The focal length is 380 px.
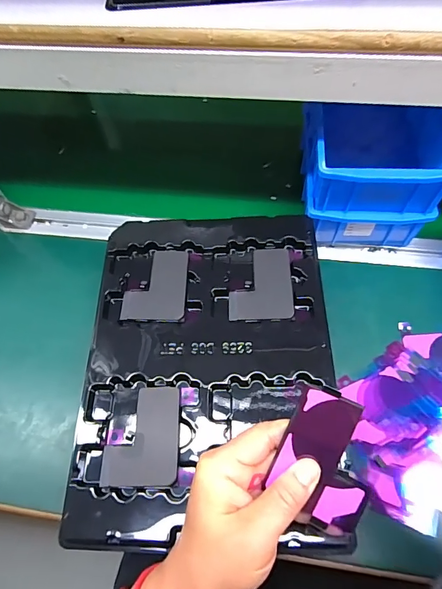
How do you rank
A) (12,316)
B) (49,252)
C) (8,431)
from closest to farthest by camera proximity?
(8,431)
(12,316)
(49,252)

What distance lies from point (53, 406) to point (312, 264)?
0.967 feet

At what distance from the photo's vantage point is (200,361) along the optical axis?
33.3 centimetres

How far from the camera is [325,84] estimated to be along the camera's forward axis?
12.13 inches

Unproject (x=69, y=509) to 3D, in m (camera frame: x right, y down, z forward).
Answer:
(-0.113, 0.161, 0.287)

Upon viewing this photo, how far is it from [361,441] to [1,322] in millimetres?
400

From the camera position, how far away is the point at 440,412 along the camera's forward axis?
365mm

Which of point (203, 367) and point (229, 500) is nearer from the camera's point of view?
point (229, 500)

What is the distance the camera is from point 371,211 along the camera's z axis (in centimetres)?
40.2

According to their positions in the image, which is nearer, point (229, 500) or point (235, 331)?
point (229, 500)

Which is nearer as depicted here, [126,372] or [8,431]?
[126,372]

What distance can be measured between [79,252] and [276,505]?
380mm

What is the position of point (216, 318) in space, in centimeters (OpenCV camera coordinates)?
(-0.4, 2.2, 35.7)

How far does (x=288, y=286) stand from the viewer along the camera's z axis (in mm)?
366

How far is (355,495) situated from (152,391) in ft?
0.56

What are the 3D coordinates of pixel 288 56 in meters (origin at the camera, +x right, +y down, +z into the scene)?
(0.051, -0.183, 0.293)

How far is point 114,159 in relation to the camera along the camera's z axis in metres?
0.84

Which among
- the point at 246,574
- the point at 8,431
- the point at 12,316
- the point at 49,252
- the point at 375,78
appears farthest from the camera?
the point at 49,252

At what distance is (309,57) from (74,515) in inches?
15.27

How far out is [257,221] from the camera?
39.5 centimetres

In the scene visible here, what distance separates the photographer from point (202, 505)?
22.8cm

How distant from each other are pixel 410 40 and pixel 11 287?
1.538ft

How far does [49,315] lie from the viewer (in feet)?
1.45
